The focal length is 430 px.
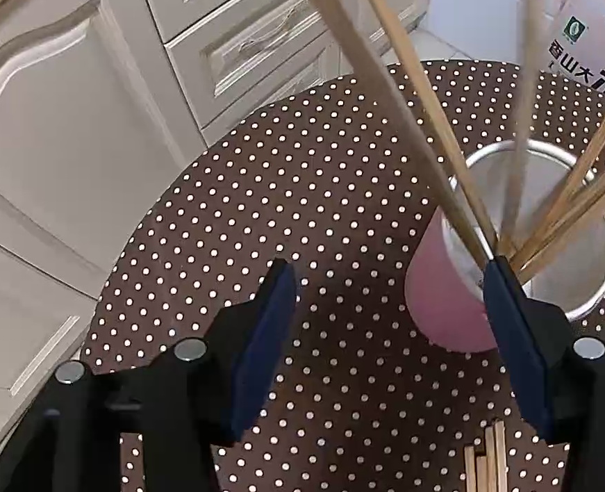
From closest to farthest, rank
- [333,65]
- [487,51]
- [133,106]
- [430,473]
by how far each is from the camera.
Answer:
[430,473] → [133,106] → [333,65] → [487,51]

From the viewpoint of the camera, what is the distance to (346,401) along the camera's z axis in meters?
0.233

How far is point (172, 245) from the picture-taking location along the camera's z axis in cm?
27.2

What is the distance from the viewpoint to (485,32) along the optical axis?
101.5cm

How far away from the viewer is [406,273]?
25.1 cm

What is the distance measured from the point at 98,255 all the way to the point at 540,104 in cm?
77.1

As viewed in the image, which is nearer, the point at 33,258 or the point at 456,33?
the point at 33,258

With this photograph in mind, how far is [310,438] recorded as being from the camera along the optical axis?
227mm

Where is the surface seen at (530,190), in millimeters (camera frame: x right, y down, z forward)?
(102, -23, 173)

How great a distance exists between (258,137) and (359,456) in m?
0.216

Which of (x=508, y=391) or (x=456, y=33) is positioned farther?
(x=456, y=33)

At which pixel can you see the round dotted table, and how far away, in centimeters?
(318, 217), 27.1 centimeters

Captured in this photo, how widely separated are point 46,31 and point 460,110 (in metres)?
0.463

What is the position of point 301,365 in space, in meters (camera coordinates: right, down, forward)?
(-0.003, 0.069, 0.242)

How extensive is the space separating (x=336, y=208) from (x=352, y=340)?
0.276 feet

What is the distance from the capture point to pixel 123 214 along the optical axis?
2.480 feet

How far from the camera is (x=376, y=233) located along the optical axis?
0.264 meters

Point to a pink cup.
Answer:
(446, 292)

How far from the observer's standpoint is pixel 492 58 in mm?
1069
